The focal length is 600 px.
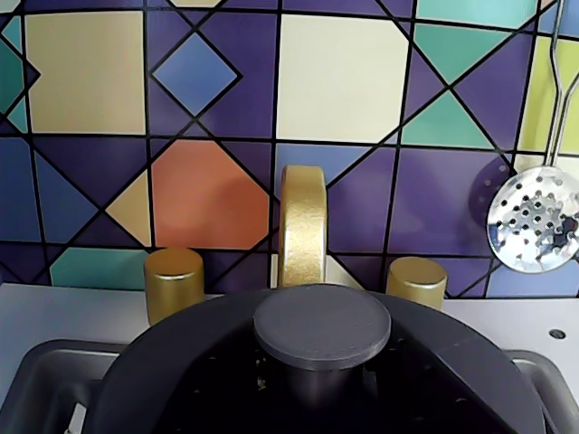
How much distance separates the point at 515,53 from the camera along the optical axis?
26.2 cm

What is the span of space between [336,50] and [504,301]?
0.531 feet

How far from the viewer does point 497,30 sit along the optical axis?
25.7 cm

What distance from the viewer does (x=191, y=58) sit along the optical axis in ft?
0.84

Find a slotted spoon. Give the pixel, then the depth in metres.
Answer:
(535, 218), 0.277 metres

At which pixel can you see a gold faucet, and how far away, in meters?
(302,227), 0.204 meters

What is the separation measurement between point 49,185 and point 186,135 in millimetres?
73

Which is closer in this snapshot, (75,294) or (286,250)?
(286,250)

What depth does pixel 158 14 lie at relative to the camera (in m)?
0.25

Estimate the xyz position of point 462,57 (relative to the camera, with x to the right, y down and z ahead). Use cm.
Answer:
(6.8, -7.0, 26.1)

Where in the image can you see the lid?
(453, 361)

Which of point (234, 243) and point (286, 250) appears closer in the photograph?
point (286, 250)

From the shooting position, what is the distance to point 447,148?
0.914 ft

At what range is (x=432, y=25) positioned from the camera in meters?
0.26

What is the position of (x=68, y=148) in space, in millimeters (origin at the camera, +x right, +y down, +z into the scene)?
(-113, -31, 271)

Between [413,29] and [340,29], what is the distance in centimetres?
3.2

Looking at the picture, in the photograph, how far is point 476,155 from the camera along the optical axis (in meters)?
0.28

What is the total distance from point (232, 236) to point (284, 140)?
5.5 centimetres

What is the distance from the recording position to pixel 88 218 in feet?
0.94
